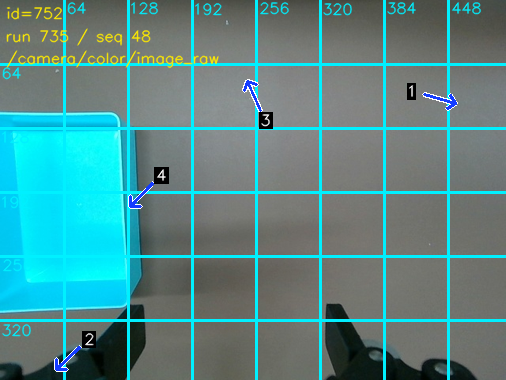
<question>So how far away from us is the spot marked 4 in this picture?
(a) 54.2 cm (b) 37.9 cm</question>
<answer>a</answer>
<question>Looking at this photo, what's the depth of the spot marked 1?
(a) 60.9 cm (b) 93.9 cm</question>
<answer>a</answer>
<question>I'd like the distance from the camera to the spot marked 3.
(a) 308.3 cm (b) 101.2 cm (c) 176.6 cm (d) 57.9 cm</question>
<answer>d</answer>
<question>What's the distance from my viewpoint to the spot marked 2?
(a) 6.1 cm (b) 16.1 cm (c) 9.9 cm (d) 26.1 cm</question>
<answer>c</answer>
